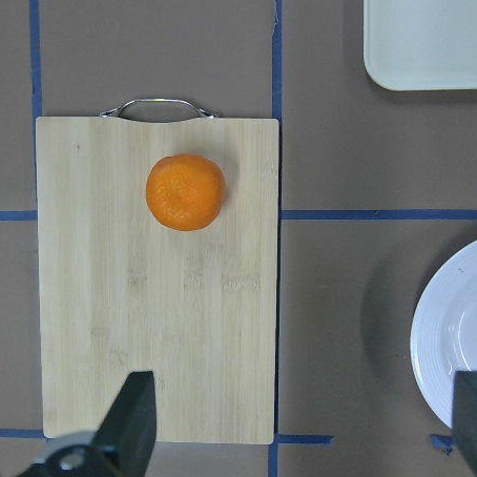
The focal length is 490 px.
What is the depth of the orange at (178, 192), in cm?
42.1
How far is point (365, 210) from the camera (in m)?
0.49
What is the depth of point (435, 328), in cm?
47.0
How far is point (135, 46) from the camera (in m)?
0.48
